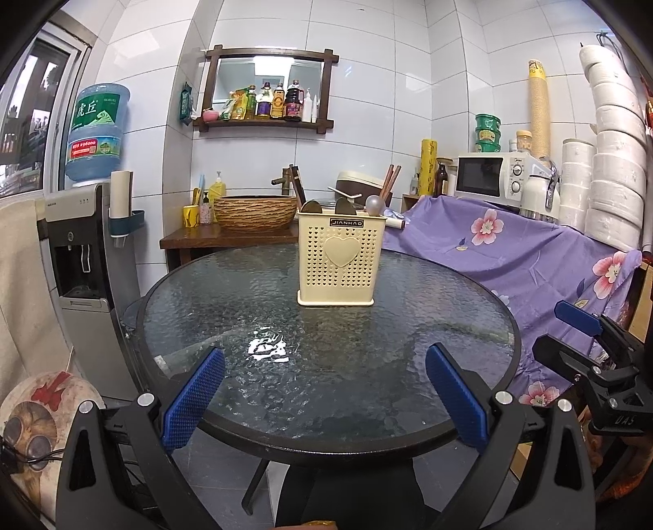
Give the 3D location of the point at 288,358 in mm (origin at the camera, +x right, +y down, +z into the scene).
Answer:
(-47, 103, 294)

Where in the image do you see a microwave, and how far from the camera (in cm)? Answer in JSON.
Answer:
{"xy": [490, 181], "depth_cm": 91.3}

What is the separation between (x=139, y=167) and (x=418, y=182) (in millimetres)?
1504

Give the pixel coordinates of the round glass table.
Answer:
(327, 407)

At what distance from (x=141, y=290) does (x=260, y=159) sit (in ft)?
3.070

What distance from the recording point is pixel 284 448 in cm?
16.9

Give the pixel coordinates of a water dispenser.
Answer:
(82, 261)

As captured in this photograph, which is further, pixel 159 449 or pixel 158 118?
pixel 158 118

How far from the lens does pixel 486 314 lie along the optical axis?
421 millimetres

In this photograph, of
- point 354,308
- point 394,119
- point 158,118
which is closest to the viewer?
point 354,308

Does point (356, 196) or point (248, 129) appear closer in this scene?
point (356, 196)

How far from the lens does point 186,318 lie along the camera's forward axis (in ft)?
1.160

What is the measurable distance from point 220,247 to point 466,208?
1.080 metres

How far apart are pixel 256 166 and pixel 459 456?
5.605ft

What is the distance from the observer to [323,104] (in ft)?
3.917

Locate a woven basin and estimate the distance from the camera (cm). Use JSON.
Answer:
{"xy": [255, 212], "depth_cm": 94.8}

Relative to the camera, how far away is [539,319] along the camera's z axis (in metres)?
0.540

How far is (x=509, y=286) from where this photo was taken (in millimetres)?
674

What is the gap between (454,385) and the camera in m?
0.078

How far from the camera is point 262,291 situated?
48.1 cm

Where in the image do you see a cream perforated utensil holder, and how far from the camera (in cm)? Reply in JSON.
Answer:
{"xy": [340, 261], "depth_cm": 40.7}

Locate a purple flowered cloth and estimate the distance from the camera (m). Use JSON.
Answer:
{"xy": [509, 261], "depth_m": 0.684}

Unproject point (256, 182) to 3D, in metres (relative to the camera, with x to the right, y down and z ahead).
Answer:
(-0.392, -0.522, 1.301)
